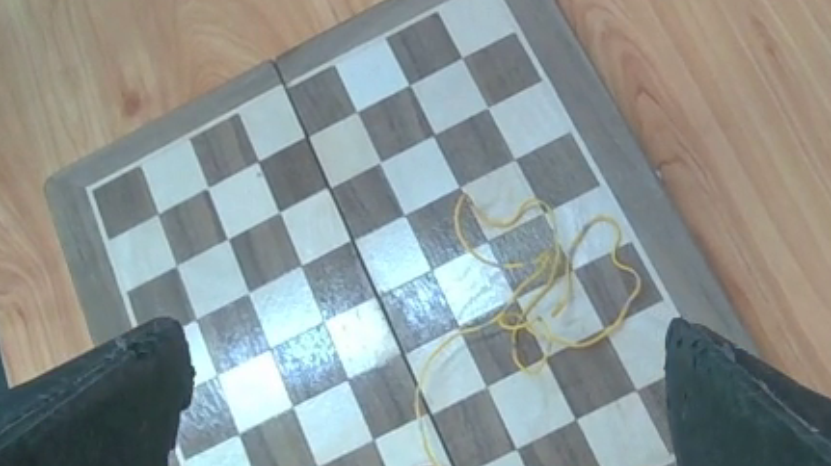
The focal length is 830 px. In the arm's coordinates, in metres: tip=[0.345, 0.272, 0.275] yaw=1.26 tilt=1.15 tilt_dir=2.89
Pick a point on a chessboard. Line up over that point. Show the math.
Chessboard: pixel (336, 214)
Spot straight below the gripper: (509, 420)
Offset right in the image ≈ -0.084 m
Offset up in the image ≈ 0.101 m
Image right, in the arm's axes = (cos(yaw), sin(yaw)) = (cos(1.26), sin(1.26)) = (0.306, 0.952)
Image up, in the arm's axes = (-sin(yaw), cos(yaw)) = (-0.952, 0.306)
Move = offset right × image right + offset up × image up = -0.084 × (0.306, 0.952) + 0.101 × (-0.952, 0.306) = (-0.122, -0.049) m
New position = tip + move = (0.345, 0.272) + (-0.122, -0.049) = (0.223, 0.223) m
Distance to move = √((-0.122)² + (-0.049)²) = 0.131 m
Already lined up (within 0.02 m)? 0.131 ≥ 0.02, so no
